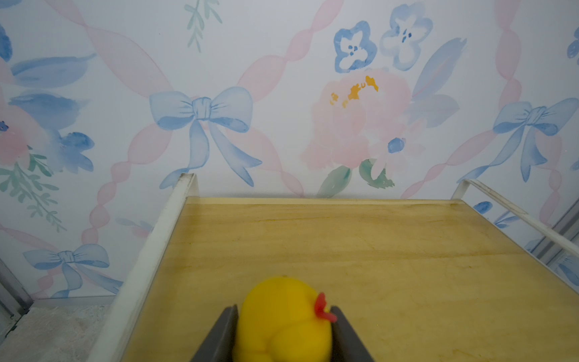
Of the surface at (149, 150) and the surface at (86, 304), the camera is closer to the surface at (149, 150).
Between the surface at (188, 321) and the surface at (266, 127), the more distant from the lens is the surface at (266, 127).
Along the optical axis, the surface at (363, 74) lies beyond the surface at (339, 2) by 4.6 cm.
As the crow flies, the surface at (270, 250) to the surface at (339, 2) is 29.8 cm.
